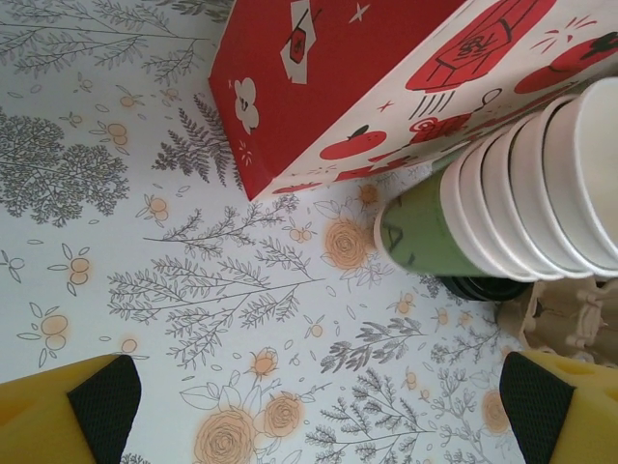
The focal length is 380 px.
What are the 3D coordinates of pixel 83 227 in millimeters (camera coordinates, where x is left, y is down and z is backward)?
(146, -3, -238)

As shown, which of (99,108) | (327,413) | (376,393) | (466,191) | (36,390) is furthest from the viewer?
(376,393)

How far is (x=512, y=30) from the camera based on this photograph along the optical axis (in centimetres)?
14.1

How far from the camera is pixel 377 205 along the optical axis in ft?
1.16

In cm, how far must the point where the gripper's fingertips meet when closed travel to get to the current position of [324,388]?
21.0

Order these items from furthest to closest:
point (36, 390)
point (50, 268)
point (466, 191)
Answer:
point (50, 268), point (466, 191), point (36, 390)

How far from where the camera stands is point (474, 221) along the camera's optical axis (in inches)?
7.94

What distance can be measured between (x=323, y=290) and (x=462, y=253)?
12.1 cm

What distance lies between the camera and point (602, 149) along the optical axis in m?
0.17

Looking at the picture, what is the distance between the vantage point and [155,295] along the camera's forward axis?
248mm

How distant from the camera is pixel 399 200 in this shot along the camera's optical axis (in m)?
0.29

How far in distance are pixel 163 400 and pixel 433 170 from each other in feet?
1.06

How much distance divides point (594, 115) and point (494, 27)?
0.238ft

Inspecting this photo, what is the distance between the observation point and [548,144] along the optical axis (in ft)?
0.54

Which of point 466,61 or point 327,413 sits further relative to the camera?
point 327,413

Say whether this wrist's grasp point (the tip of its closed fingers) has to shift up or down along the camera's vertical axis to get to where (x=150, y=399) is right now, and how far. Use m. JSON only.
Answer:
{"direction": "down", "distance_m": 0.069}

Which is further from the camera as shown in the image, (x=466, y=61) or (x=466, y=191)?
(x=466, y=191)

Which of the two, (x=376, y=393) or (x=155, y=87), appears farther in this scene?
(x=376, y=393)

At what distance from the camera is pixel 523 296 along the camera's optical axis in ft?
1.11

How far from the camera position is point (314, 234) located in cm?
31.4

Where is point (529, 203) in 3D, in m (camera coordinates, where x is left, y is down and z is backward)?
(-0.100, -0.013, -0.172)

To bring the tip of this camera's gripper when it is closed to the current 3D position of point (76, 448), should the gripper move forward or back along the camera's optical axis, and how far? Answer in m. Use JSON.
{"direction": "back", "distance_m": 0.022}

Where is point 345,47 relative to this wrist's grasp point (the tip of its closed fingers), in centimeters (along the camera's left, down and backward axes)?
(-1.2, -11.3, -6.5)

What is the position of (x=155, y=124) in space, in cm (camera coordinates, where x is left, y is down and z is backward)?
(11.5, -8.0, -27.5)

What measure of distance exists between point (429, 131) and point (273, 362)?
190mm

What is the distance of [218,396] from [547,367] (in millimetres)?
221

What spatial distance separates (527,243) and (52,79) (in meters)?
0.31
